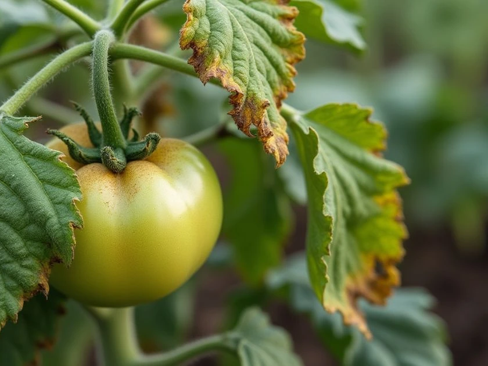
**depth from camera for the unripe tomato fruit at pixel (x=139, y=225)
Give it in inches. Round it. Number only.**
15

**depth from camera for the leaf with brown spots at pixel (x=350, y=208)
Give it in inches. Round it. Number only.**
17

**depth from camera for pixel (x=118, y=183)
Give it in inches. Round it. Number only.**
15

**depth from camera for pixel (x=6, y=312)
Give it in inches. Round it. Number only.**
15

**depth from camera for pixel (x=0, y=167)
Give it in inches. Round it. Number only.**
15

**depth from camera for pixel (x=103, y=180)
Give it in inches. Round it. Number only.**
15

